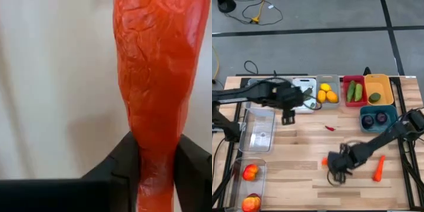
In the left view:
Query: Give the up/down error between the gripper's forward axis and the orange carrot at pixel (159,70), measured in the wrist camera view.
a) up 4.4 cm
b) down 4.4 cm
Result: a)
